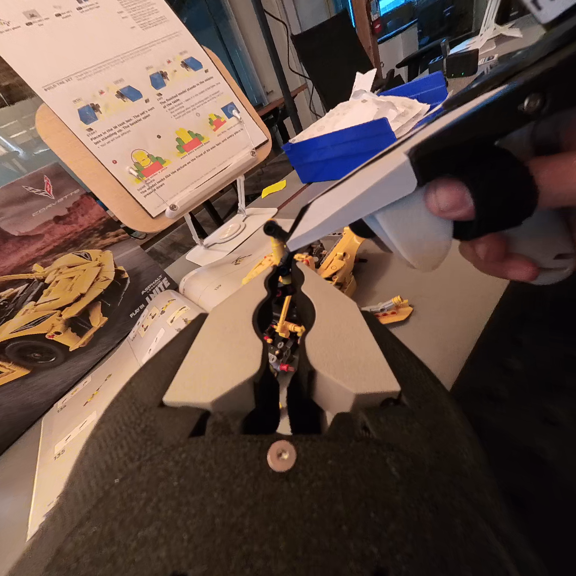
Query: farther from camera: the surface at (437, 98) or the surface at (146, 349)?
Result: the surface at (437, 98)
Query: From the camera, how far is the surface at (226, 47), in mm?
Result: 3620 mm
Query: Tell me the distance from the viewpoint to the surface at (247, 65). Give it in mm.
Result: 3747 mm
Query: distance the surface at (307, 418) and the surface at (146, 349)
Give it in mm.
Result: 271 mm
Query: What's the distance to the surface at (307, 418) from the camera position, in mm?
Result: 197 mm
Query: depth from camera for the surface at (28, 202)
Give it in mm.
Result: 340 mm
